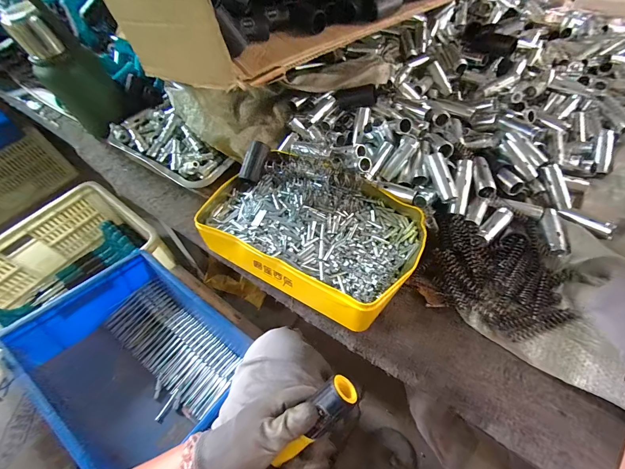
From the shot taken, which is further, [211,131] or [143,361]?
[143,361]

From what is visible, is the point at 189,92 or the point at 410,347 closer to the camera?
the point at 410,347

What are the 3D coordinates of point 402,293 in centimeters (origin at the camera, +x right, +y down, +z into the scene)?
(11.7, 7.7, 38.6)

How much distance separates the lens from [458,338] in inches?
14.17

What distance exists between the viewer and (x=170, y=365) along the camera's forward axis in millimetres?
639

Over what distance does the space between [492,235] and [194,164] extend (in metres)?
0.452

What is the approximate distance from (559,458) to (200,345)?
0.613 meters

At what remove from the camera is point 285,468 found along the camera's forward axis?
0.311 meters

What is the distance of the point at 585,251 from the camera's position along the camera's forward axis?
390mm

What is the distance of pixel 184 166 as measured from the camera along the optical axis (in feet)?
1.605

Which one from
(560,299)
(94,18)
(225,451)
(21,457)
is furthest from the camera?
(94,18)

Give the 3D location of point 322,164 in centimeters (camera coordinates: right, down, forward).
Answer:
(1.5, -10.3, 43.8)

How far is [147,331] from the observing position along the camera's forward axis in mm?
676

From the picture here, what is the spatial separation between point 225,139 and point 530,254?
476 millimetres

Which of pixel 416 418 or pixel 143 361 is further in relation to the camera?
pixel 416 418

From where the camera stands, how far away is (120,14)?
433 mm

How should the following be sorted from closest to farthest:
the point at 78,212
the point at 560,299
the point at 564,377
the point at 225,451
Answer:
the point at 225,451 < the point at 564,377 < the point at 560,299 < the point at 78,212

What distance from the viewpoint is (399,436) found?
0.807 meters

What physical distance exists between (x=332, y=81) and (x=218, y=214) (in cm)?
31.9

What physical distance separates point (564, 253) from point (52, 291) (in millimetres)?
1210

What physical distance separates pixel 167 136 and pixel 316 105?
268mm

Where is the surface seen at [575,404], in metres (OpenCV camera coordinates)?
(0.282, 0.182, 0.320)

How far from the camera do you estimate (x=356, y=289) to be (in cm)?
38.6
